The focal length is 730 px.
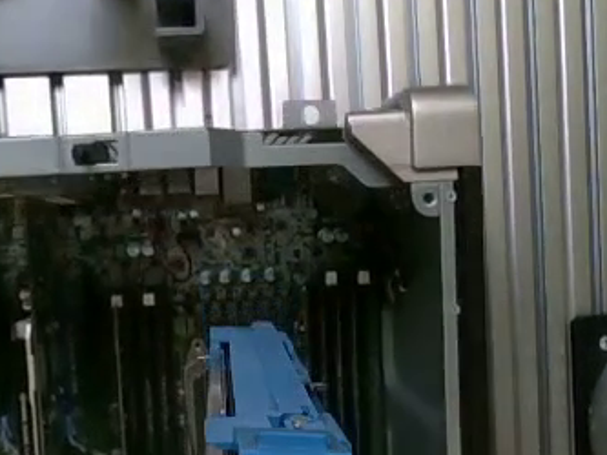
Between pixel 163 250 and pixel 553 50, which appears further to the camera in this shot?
pixel 553 50

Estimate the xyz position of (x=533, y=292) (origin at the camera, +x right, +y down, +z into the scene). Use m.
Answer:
(0.158, 0.046, 0.523)

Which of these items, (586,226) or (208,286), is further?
(586,226)

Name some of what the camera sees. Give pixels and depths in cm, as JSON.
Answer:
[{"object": "motherboard", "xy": [79, 374], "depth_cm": 45.3}]

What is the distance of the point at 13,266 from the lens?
45.1cm

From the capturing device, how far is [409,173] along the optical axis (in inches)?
13.12

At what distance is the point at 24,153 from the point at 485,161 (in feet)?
1.049

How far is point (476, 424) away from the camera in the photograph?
0.345m

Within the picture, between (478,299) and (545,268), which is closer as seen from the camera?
(478,299)

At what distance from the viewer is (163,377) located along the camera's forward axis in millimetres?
461

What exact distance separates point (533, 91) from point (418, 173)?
0.225m

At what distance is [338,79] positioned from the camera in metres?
0.498

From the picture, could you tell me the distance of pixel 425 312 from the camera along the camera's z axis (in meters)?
0.379

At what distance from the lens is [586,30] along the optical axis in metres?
0.531

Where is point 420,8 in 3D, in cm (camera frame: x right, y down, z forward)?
(7.6, -14.6, 51.0)

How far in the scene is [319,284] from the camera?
0.478 meters

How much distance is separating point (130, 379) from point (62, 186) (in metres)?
0.155

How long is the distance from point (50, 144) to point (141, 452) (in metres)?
0.241
